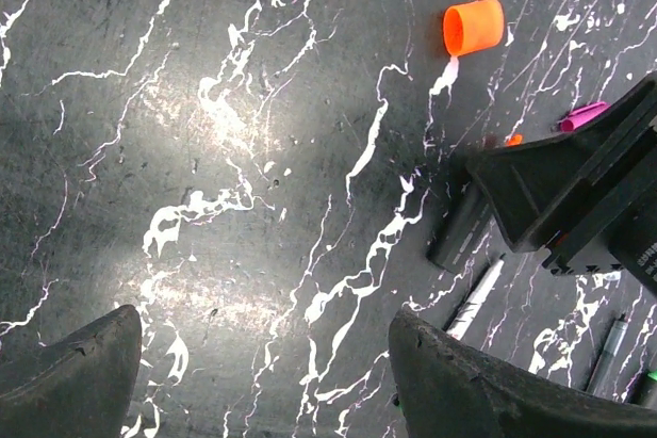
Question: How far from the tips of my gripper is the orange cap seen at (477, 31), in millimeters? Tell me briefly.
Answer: roughly 224 mm

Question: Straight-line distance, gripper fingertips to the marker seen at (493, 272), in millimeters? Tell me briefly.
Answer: Close to 240 mm.

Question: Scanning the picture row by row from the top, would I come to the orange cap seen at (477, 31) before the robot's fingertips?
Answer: Yes.

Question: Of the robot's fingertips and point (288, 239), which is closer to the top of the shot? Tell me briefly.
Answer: Point (288, 239) is nearer the top of the shot than the robot's fingertips.

